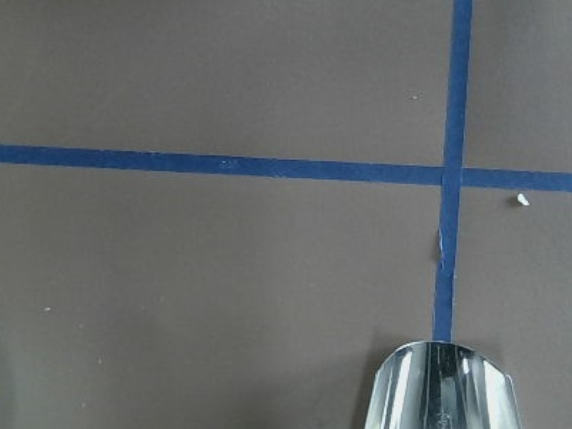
Where along the depth axis is the surface at (46, 211), counting from the camera in centimeters? Tell me briefly. 36.8 cm or so.
distance camera the surface at (537, 198)
Measure in centimeters. Tell me briefly. Roughly 35.0 cm from the viewpoint.
Range to the surface at (62, 191) in centimeters? Tell me briefly. 36.8 cm from the camera.
how far the surface at (234, 190) from the surface at (46, 211)
Measure in centimeters. Tell me briefly. About 10.3 cm.
distance camera the surface at (234, 190)
Measure in centimeters. Tell me briefly. About 36.1 cm from the camera.
